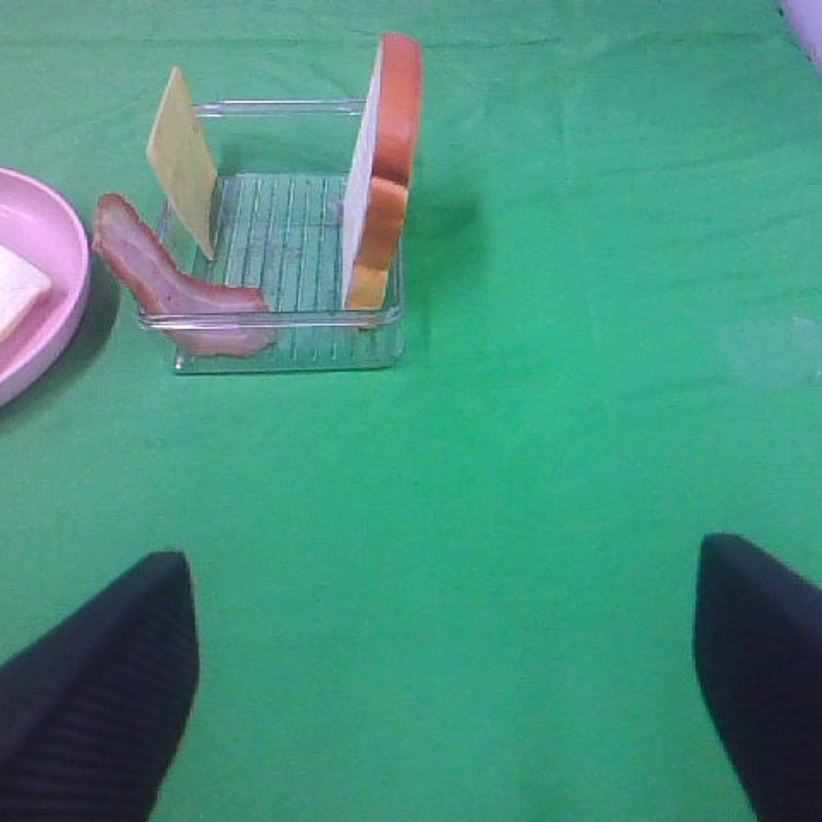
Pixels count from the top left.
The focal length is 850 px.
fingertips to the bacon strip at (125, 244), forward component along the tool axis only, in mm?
317
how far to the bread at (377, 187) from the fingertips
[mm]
318
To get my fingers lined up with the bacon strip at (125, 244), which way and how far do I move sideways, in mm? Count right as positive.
-145
